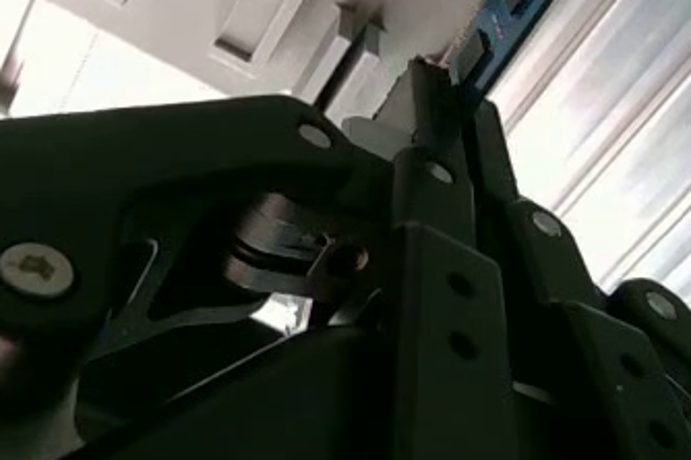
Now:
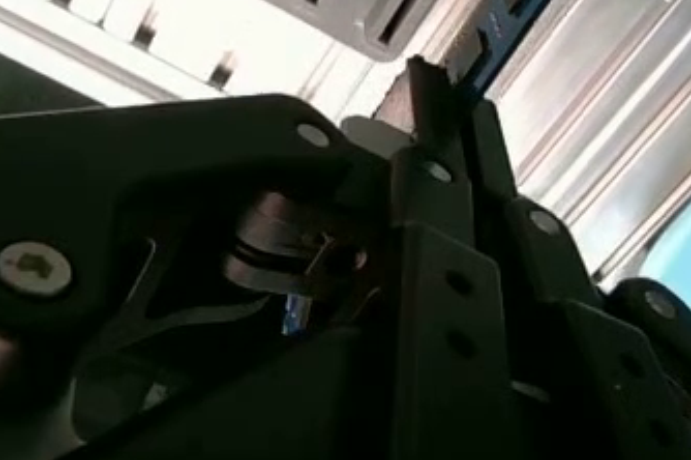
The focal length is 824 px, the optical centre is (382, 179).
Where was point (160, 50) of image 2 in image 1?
hidden
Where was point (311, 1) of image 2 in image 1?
hidden
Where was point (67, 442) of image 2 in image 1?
on the gripper
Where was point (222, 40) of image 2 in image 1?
hidden
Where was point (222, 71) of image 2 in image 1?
hidden
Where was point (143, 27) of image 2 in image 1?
hidden
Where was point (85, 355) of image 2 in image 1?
on the gripper
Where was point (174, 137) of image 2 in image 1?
on the gripper
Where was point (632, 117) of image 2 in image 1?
out of view
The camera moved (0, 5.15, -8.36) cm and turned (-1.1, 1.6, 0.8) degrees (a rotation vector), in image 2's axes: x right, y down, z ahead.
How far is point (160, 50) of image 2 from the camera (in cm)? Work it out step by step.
Same point in image 1: hidden, so can't triangulate
Depth ≈ 39.0 cm
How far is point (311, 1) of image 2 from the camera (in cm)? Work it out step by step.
Same point in image 1: hidden, so can't triangulate
Depth ≈ 35.1 cm
